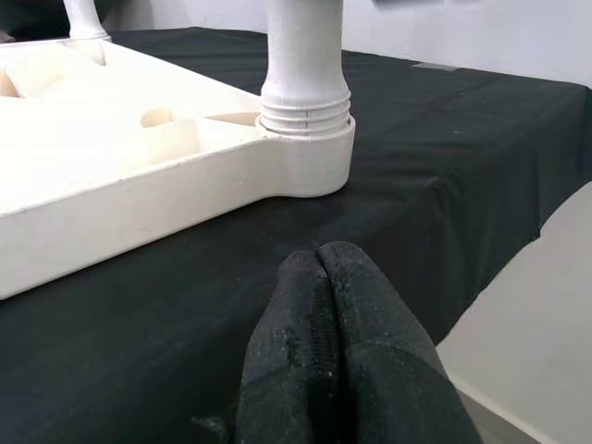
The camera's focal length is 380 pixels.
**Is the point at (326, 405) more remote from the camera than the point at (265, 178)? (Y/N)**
N.

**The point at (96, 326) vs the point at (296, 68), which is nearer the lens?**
point at (96, 326)

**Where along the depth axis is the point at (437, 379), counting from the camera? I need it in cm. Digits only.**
5.5

